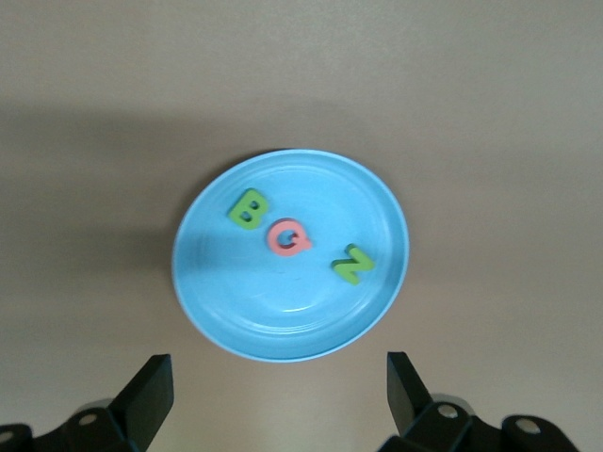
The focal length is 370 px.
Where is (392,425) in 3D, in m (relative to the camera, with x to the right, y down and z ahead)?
(0.107, 0.238, 0.436)

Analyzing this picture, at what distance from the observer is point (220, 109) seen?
0.894 ft

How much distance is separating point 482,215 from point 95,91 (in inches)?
13.48

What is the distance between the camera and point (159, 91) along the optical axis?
0.855ft

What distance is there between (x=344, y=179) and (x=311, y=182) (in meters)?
0.027

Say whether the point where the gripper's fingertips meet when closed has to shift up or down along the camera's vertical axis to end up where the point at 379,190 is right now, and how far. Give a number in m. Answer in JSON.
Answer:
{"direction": "up", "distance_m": 0.090}

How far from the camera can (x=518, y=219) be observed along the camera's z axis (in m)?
0.358

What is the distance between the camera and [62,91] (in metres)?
0.249

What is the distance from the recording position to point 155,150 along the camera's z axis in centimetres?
27.4

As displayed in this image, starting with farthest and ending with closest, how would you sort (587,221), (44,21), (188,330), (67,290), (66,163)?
(587,221)
(188,330)
(67,290)
(66,163)
(44,21)

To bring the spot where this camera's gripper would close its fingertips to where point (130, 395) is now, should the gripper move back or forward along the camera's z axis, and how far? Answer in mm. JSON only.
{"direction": "back", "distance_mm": 47}

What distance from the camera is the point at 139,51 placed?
0.817 ft

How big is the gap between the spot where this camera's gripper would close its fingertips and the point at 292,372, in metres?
0.232

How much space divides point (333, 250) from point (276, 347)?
4.13 inches

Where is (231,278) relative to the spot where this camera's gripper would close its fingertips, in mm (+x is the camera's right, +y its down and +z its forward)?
(-53, -15, 157)

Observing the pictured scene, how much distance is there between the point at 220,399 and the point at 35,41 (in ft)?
1.120

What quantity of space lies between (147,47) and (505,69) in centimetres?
28.0

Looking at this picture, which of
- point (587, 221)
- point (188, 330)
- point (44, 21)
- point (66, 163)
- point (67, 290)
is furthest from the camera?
point (587, 221)

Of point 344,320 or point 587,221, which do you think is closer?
point 344,320

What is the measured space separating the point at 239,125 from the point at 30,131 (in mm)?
146

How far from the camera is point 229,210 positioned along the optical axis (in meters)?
0.297

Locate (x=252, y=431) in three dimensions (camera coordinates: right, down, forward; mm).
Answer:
(-57, 225, 398)

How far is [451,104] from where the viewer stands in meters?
0.303

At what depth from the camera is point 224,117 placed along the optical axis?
27.5 centimetres

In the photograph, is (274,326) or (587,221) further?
(587,221)

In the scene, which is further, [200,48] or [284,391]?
[284,391]

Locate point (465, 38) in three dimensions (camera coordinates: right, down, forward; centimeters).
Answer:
(12.8, -15.0, 28.5)
